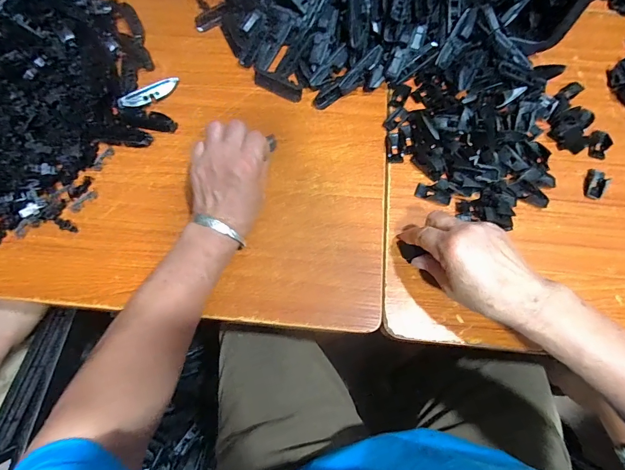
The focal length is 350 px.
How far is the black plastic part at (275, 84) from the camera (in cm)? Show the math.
Edge pixels: (254, 74), (301, 96)
Physical size: about 7.2 cm
Size in the image = sqrt((301 - 254)^2 + (96 - 74)^2) = 52 px
Distance from the camera = focal length * physical size / size in the image = 350 * 7.2 / 52 = 48.5 cm
